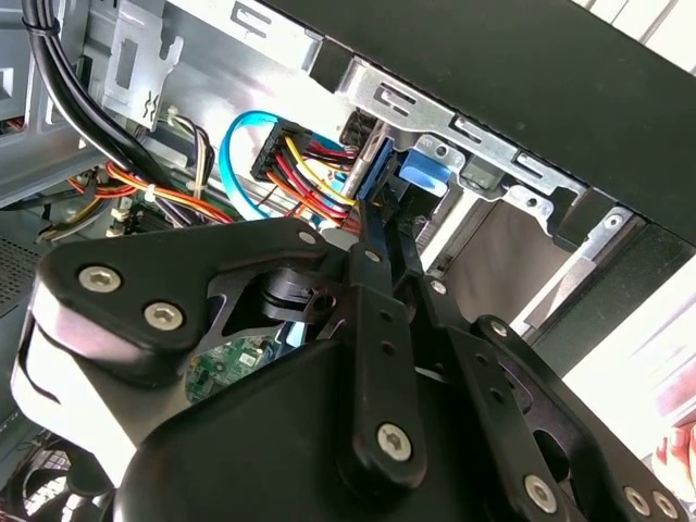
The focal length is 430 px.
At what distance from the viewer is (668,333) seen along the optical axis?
0.337 metres

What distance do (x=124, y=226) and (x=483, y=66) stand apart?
28.9 centimetres

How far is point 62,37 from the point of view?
10.26 inches

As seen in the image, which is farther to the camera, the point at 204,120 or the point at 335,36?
the point at 204,120

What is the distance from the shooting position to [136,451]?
0.058 m

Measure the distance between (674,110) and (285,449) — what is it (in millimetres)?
129

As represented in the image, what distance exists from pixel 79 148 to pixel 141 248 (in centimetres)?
22.1

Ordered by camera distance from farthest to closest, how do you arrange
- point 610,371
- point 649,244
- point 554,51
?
point 610,371, point 649,244, point 554,51

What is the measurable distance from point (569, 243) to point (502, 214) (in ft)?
0.463

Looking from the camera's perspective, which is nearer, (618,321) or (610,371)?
(618,321)

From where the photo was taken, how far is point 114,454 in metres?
0.064

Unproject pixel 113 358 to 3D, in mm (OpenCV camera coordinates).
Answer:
(-36, 16, 67)

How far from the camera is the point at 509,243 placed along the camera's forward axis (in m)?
0.247

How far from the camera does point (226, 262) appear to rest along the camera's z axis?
8.9 centimetres

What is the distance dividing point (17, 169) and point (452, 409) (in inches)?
9.35

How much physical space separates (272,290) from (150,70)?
0.194 meters

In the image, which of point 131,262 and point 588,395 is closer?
point 131,262

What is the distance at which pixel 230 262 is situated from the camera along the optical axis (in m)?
0.090

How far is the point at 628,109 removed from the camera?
115 mm

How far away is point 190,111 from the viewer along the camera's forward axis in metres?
0.307

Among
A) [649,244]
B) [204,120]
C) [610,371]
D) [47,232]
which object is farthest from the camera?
[610,371]

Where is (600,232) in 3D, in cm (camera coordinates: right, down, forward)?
(8.2, -0.9, 13.8)

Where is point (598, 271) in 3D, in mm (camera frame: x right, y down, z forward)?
(83, 4, 141)
